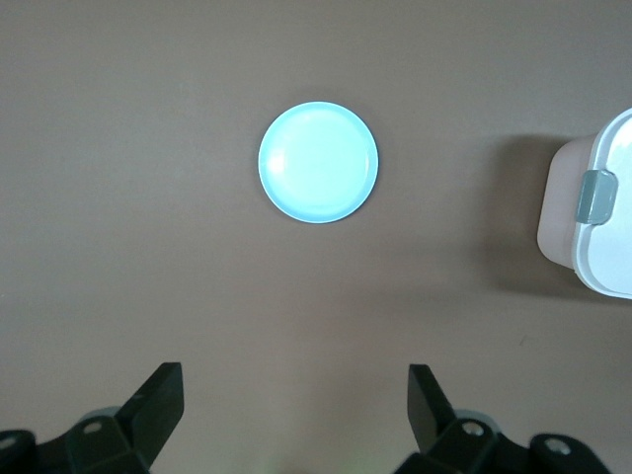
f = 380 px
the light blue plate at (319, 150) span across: 7.2 inches.
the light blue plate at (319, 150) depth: 23.8 inches.
